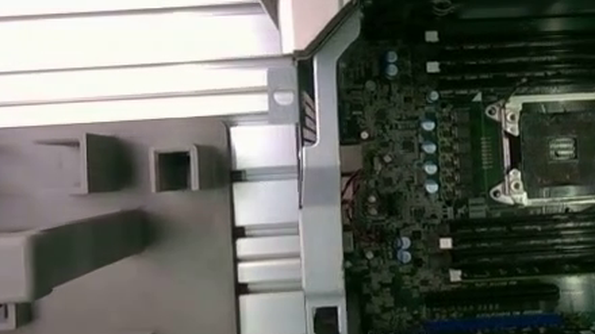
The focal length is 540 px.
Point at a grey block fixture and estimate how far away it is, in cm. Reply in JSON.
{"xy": [18, 267], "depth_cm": 23.2}
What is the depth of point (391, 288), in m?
0.360
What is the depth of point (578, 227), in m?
0.363
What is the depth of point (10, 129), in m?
0.373
